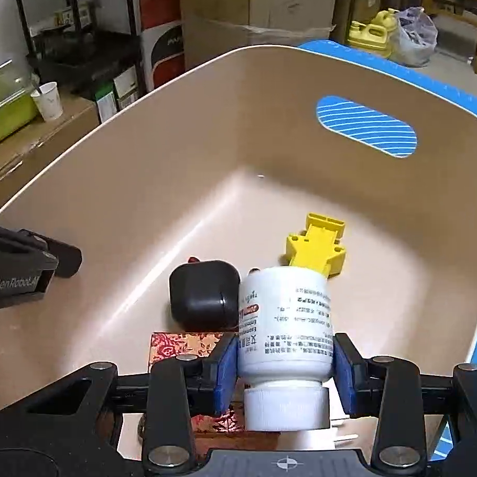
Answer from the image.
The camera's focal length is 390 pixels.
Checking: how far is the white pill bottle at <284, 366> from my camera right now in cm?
about 11.4 centimeters

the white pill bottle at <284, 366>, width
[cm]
about 3.0 centimeters

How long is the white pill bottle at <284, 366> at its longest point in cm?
about 5.3 centimeters

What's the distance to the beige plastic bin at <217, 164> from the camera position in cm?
about 30.1 centimeters

